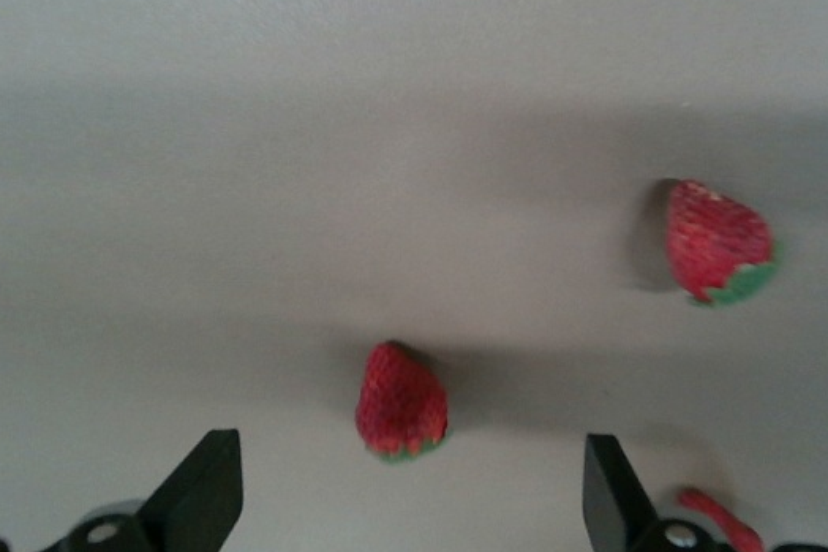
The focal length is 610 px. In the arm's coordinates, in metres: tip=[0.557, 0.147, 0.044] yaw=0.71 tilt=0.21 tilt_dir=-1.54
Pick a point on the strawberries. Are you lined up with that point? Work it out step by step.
Strawberries: at (402, 400)
Spot straight below the gripper: (446, 354)
Error right in the image ≈ -0.012 m
Error up in the image ≈ -0.008 m
Image right, in the arm's axes = (cos(yaw), sin(yaw)) = (cos(0.71), sin(0.71)) = (0.758, 0.652)
Image up, in the arm's axes = (-sin(yaw), cos(yaw)) = (-0.652, 0.758)
Move = error right × image right + error up × image up = -0.012 × (0.758, 0.652) + (-0.008) × (-0.652, 0.758) = (-0.004, -0.014) m
Goal = tip + move = (0.557, 0.147) + (-0.004, -0.014) = (0.553, 0.133) m
Distance to move = √((-0.004)² + (-0.014)²) = 0.015 m
Lined up (within 0.02 m)? 0.015 < 0.02, so yes
